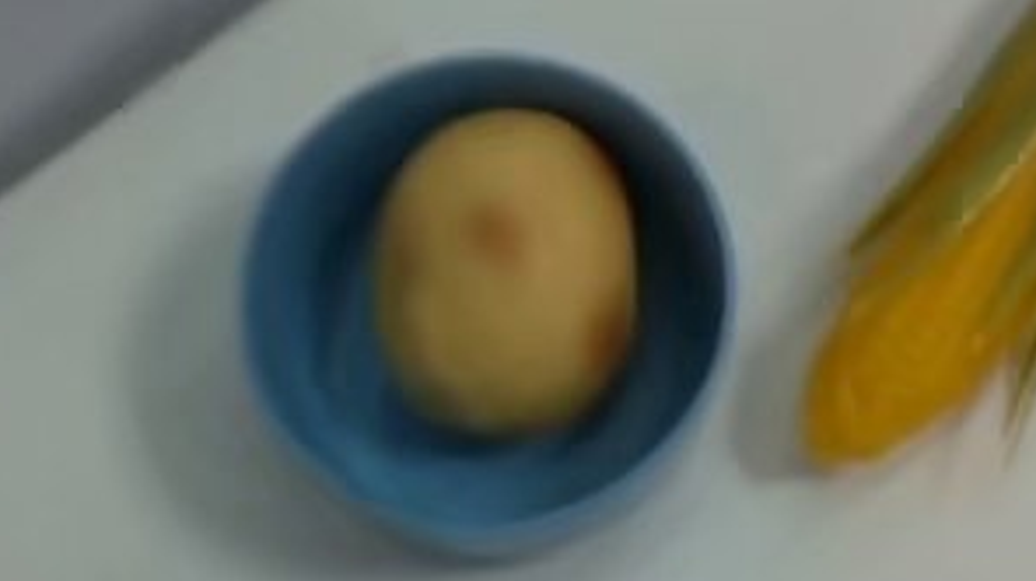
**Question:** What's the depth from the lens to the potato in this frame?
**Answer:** 45.4 centimeters.

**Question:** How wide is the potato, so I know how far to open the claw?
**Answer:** 5.8 centimeters.

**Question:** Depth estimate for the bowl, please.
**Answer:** 50.2 centimeters.

